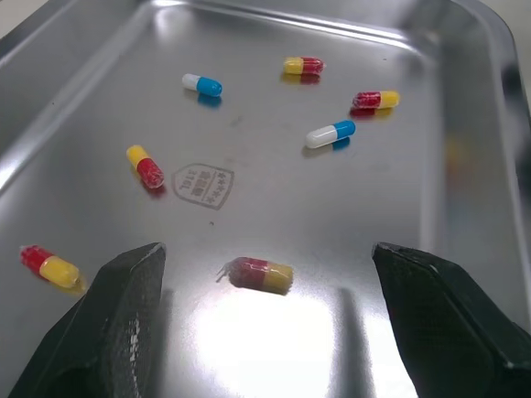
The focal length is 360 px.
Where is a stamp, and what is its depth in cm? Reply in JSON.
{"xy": [203, 185], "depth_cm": 14.2}
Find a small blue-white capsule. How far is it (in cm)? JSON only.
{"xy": [205, 86], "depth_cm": 16.7}
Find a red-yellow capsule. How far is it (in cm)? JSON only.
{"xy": [152, 176], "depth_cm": 13.7}
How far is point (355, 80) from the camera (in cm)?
18.1
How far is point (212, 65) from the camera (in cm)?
18.5
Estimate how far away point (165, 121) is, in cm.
16.2
